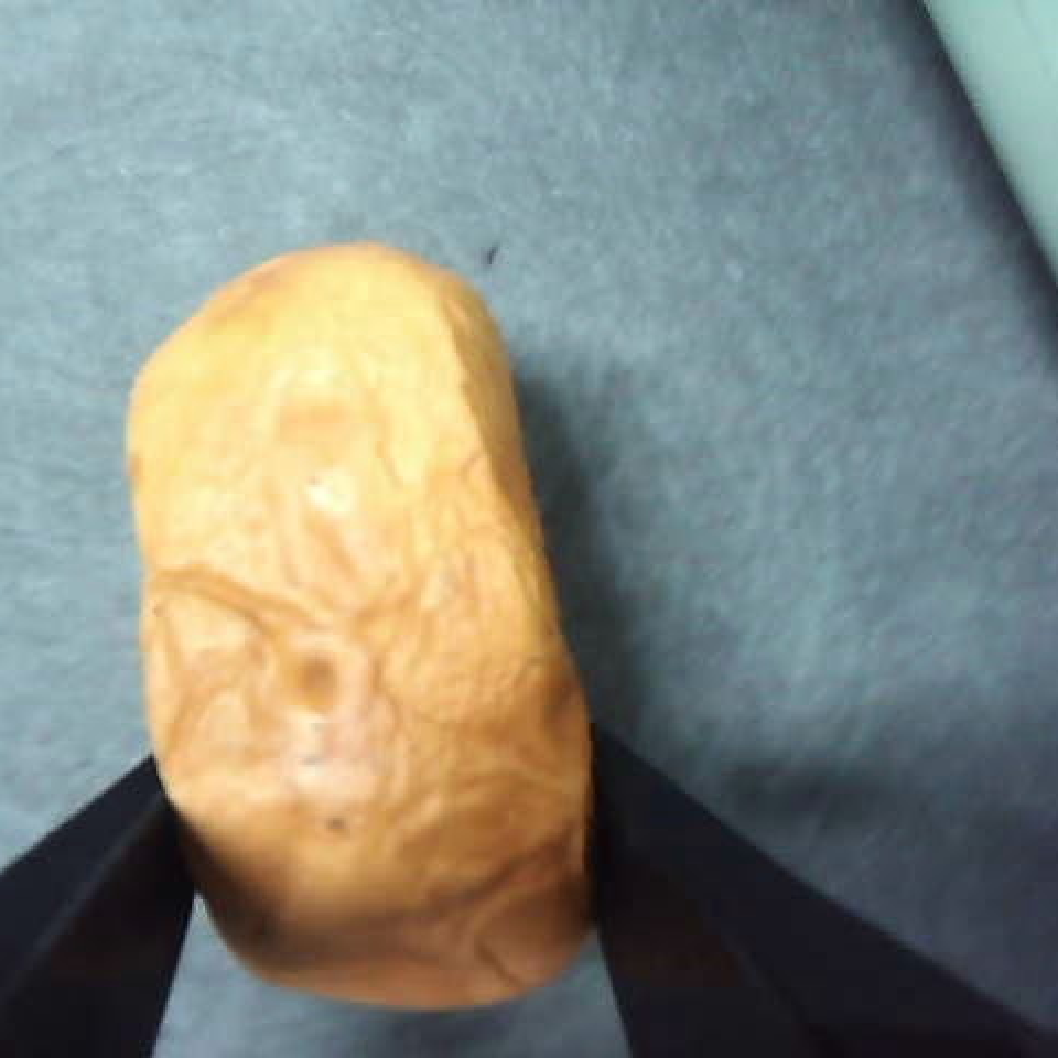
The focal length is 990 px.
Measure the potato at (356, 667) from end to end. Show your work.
Real span ≈ 8.1 cm
Endpoints: (264, 266), (434, 1007)
Span in the image = √((434 - 264)² + (1007 - 266)²) = 760 px
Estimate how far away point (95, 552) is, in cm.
15.8
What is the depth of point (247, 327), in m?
0.107
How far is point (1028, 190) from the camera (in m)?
0.130
